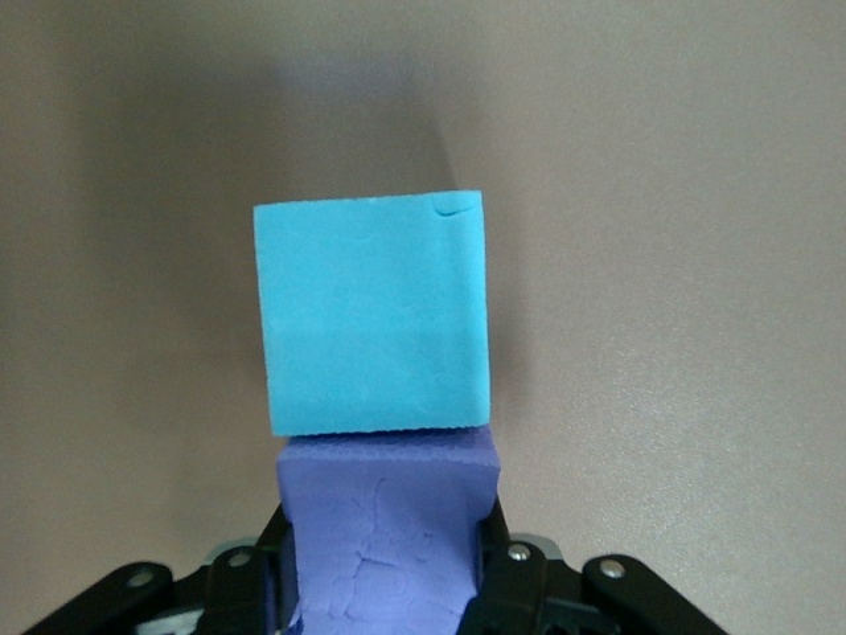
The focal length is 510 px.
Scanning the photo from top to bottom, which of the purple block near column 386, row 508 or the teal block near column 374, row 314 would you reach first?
the teal block
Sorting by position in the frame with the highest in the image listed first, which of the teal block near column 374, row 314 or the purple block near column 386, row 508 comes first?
the teal block
